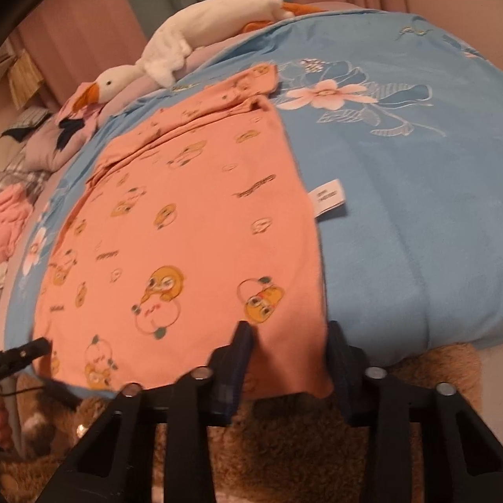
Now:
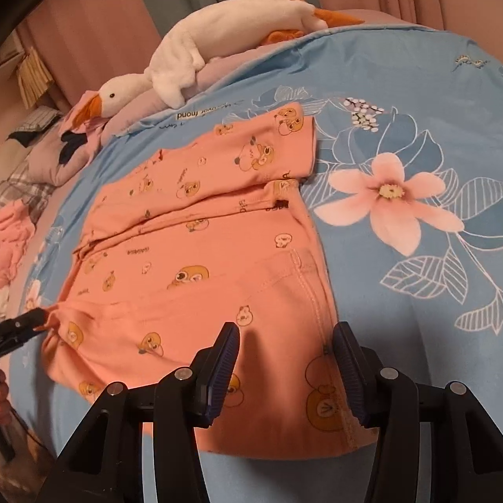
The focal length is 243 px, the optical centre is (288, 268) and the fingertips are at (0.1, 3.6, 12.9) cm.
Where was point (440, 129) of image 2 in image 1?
[371, 66]
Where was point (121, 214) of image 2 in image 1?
[134, 140]
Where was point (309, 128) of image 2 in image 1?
[273, 70]
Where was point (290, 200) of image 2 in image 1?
[261, 101]
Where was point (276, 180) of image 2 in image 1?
[251, 96]
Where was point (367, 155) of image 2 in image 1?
[313, 82]
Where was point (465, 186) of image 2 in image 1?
[381, 87]
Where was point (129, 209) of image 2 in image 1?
[141, 136]
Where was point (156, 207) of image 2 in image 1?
[166, 125]
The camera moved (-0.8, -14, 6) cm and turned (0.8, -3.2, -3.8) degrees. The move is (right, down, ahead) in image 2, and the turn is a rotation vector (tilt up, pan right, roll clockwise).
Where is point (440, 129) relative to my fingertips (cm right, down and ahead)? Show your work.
Match in image 1: (371, 66)
Lens distortion: too large to triangulate
Depth by eye ≈ 19.4 cm
Right of the camera ≈ 16.6 cm
Down from the camera ≈ -15.2 cm
Offset = (right, down, depth) - fingertips = (16.6, -15.2, 19.4) - (0.1, 3.6, 12.9) = (16.5, -18.8, 6.5) cm
Between the fingers? no
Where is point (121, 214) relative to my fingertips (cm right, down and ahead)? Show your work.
Match in image 1: (134, 140)
Lens distortion: too large to triangulate
Depth by eye ≈ 23.1 cm
Right of the camera ≈ -19.5 cm
Down from the camera ≈ -6.3 cm
Offset = (right, down, depth) - fingertips = (-19.5, -6.3, 23.1) - (0.1, 3.6, 12.9) = (-19.6, -9.9, 10.2) cm
Between the fingers? no
